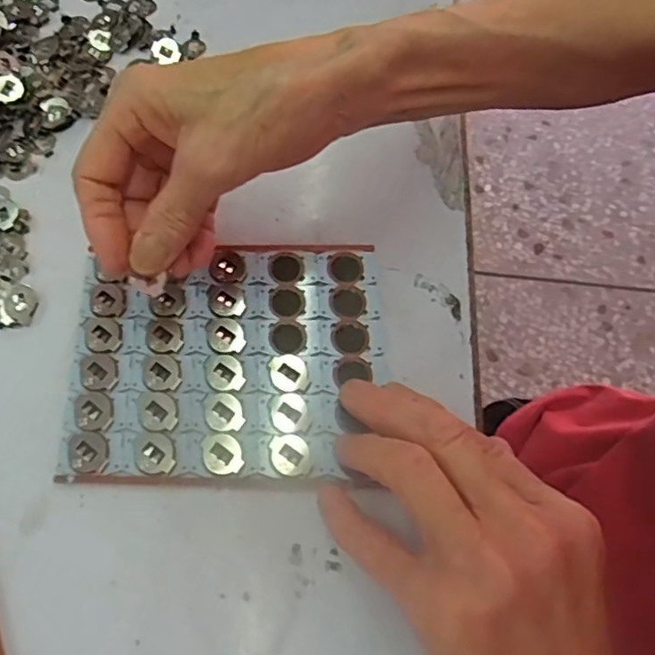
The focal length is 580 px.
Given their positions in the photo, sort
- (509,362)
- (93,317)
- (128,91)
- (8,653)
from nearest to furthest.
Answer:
1. (128,91)
2. (8,653)
3. (93,317)
4. (509,362)

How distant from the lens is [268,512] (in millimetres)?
260

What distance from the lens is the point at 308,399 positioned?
0.27 meters

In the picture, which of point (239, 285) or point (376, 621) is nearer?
point (376, 621)

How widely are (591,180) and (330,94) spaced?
4.073ft

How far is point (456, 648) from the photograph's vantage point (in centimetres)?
21.3

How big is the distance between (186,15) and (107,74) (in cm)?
7.0

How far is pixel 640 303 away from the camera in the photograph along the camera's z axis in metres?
1.22

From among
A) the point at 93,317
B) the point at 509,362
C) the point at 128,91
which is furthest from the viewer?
the point at 509,362

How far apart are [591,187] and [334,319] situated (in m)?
1.18

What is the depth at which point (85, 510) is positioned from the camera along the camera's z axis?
25.0cm

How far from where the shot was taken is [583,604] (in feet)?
0.75

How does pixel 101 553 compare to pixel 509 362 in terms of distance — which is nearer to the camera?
pixel 101 553

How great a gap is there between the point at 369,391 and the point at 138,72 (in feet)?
0.55

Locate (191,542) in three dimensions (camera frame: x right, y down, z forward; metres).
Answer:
(-0.059, 0.089, 0.252)

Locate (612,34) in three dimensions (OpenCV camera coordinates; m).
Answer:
(0.124, -0.130, 0.262)

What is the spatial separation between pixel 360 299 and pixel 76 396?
14.3cm

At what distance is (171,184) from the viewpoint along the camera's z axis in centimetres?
21.2

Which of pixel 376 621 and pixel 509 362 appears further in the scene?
pixel 509 362

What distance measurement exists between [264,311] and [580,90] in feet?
0.61

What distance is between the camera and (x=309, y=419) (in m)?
0.27

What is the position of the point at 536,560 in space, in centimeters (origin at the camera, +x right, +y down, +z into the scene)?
(6.7, 7.5, 22.0)

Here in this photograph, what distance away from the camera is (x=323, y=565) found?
25.7 cm
